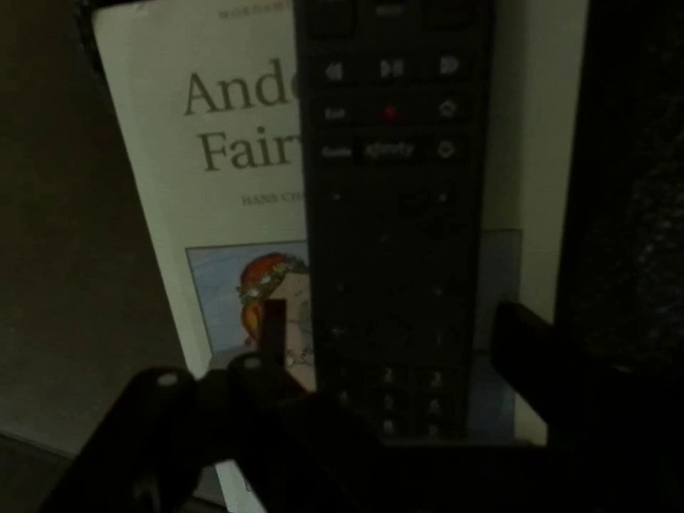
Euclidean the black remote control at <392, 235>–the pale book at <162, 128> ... 77mm
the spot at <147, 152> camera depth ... 156mm
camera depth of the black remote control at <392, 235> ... 130mm
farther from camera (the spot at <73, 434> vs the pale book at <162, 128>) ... the spot at <73, 434>
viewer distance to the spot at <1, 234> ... 200mm
